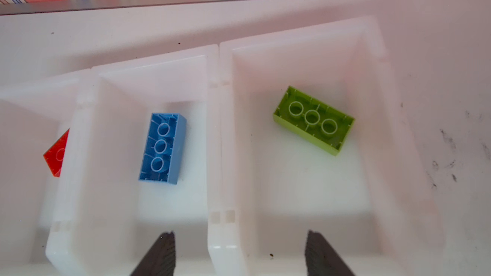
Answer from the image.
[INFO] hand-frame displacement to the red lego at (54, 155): Left by 0.194 m, down by 0.082 m, forward by 0.160 m
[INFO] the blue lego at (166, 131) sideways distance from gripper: Left by 0.069 m
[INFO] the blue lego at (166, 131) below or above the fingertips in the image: Above
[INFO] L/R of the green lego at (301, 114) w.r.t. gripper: Right
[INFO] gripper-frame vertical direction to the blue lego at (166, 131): Down
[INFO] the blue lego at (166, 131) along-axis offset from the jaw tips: 0.159 m
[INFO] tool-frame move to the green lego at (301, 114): Right by 0.061 m, down by 0.024 m, forward by 0.138 m
